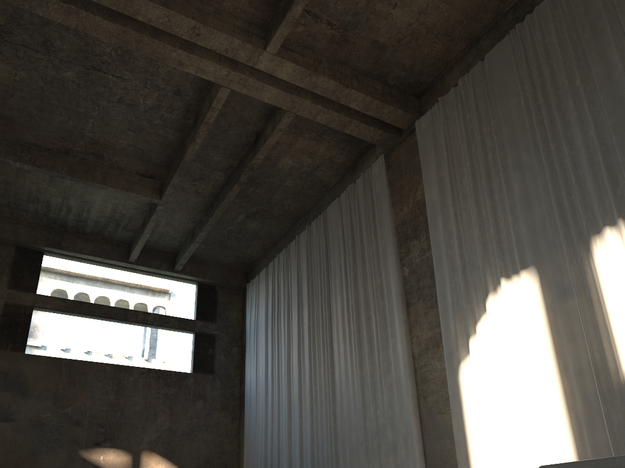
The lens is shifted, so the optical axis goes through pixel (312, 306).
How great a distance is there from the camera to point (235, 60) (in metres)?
9.71

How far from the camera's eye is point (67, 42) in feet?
32.4

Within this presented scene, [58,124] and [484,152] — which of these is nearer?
[484,152]

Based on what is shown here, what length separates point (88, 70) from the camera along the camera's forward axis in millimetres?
10503

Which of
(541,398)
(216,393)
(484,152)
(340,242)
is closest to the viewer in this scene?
(541,398)

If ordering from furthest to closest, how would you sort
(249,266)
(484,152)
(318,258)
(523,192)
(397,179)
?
(249,266) > (318,258) > (397,179) > (484,152) > (523,192)

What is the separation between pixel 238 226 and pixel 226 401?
5.49 metres

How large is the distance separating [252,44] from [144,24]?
1.86 metres

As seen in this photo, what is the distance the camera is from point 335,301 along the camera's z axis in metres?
12.7

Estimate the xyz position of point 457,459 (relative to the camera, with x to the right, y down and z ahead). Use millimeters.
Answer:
(2300, 2438, 8512)

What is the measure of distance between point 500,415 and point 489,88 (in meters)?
5.62

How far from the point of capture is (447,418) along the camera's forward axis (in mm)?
9103

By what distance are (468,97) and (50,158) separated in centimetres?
941

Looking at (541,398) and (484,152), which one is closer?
(541,398)

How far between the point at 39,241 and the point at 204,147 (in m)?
6.32

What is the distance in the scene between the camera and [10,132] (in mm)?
12015

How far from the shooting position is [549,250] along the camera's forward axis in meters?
7.68

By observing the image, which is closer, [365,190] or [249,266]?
[365,190]

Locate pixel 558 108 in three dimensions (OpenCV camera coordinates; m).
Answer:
(3.66, -2.95, 7.96)

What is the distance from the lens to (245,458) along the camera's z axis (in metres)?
15.8

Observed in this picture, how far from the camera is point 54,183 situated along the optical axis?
45.2ft

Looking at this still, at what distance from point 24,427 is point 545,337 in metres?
12.8

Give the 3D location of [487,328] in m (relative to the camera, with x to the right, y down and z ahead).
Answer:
(2.78, 0.36, 8.51)
